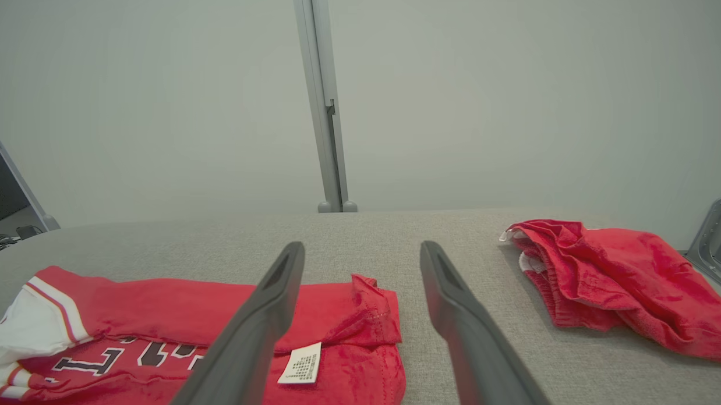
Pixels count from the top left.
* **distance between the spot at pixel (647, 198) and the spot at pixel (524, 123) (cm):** 38.8
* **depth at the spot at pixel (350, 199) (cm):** 80.3
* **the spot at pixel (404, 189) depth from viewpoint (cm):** 77.1
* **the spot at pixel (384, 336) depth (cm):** 19.7
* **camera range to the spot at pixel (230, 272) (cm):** 32.4
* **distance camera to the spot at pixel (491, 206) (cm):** 76.0
